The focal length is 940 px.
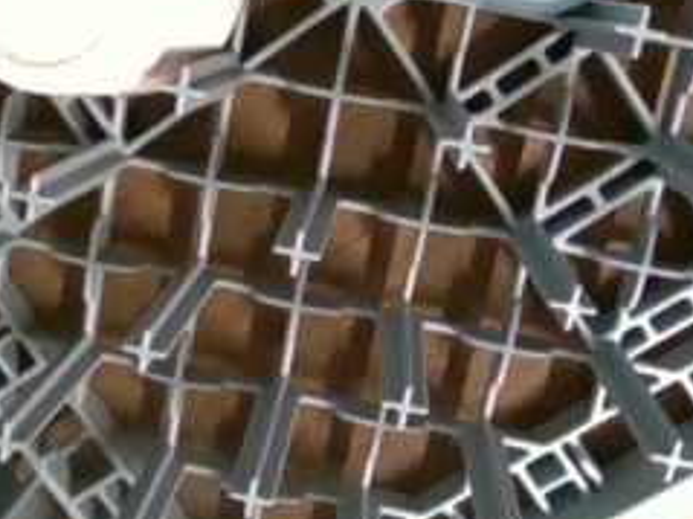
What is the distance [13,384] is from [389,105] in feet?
0.59

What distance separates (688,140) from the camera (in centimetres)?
33.5

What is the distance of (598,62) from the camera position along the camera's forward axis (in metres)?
0.32

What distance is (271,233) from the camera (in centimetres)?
35.0

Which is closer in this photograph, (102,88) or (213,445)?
(102,88)

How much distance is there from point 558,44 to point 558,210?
5.7 cm

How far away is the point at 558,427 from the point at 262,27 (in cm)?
18.1

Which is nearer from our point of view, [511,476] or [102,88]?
[102,88]

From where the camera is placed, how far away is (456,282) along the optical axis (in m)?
0.35

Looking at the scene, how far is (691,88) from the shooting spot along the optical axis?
1.048 ft

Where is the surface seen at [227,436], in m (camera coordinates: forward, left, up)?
(0.371, 0.047, -0.069)

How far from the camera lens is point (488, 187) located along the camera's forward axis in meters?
0.33

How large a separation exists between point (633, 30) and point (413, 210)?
0.10 metres

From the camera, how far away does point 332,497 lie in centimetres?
36.6

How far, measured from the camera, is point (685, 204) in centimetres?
33.7

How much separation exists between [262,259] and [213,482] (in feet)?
0.31

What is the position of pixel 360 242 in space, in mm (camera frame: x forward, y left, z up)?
(350, -5, 7)

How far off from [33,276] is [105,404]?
5.8 cm

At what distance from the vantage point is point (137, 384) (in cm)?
36.7

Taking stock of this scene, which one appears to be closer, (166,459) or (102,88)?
(102,88)

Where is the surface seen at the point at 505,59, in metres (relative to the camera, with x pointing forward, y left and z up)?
(0.323, -0.054, 0.069)
